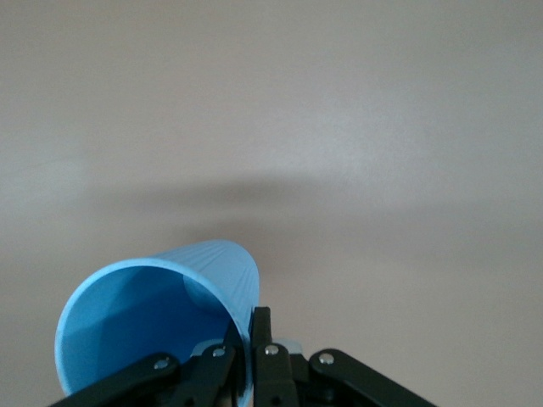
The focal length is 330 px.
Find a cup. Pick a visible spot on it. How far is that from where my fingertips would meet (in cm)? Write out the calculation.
Where the fingertips would meet: pixel (252, 324), depth ≈ 16.4 cm
Cup: pixel (174, 300), depth ≈ 21.4 cm
Ahead = object depth - fingertip depth = 21.4 - 16.4 = 5.0 cm
Right of the fingertips ≈ -5.4 cm
Down from the fingertips ≈ 0.3 cm
Straight-line distance = √(ahead² + right² + down²) = √(5.0² + (-5.4)² + 0.3²) = 7.4 cm
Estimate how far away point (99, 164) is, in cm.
41.0
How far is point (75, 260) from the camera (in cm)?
42.5
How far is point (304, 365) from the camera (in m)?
0.11
